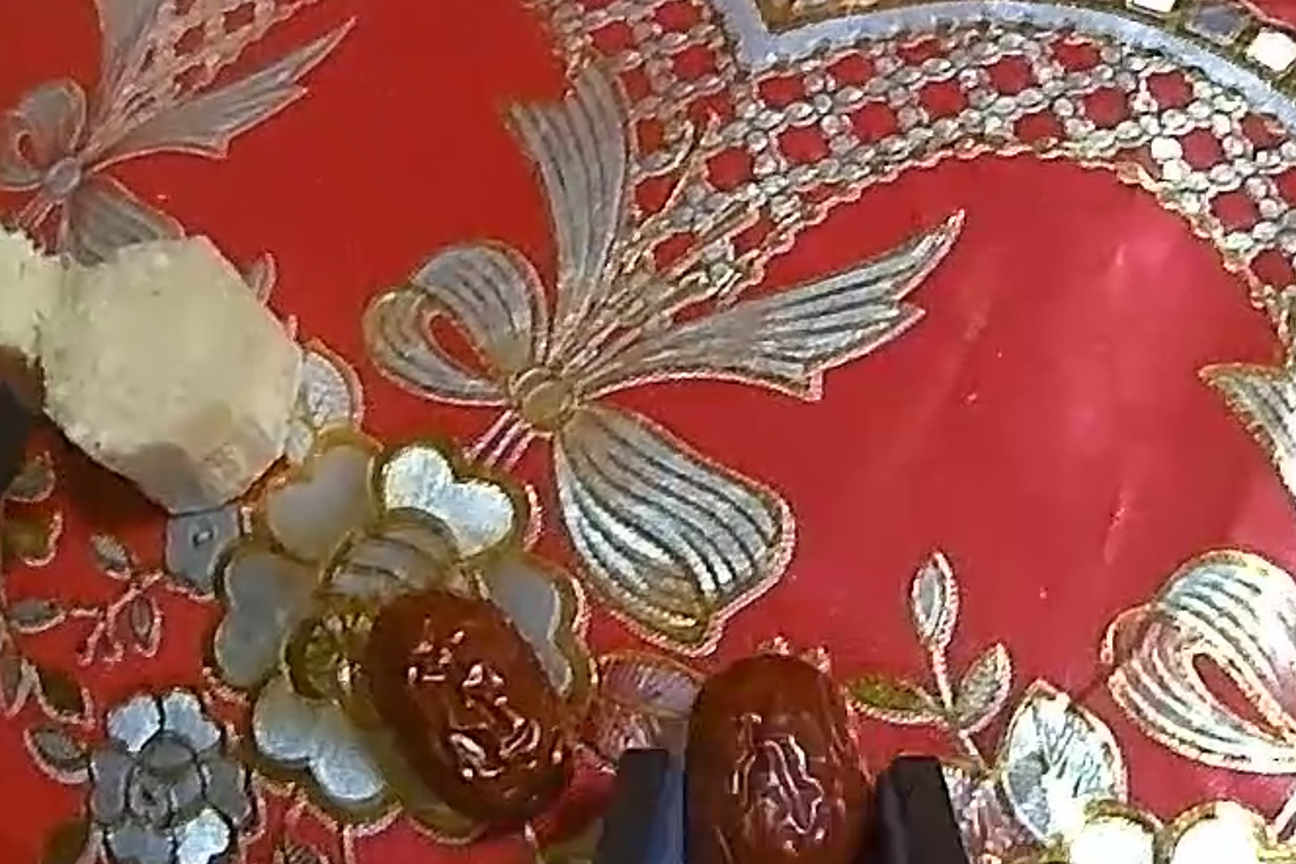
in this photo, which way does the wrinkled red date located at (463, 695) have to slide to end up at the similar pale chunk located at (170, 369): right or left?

left

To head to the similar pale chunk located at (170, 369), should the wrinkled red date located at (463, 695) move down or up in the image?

up

